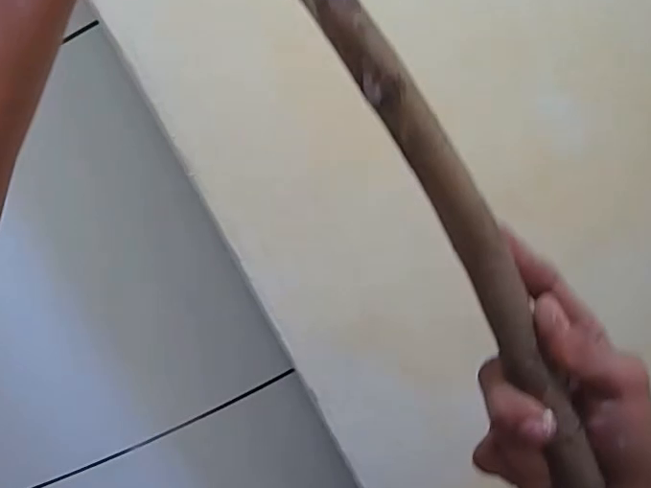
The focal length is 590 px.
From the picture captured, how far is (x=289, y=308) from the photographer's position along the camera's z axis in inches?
18.95

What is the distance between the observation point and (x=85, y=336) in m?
0.533

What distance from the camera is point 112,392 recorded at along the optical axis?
556 mm

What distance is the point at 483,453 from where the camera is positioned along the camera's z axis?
0.265 metres

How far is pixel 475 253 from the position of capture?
0.788ft

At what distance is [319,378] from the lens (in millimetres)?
500

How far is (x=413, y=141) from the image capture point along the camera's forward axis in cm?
23.7

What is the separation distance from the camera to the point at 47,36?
0.186 meters

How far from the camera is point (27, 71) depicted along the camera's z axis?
0.601 ft
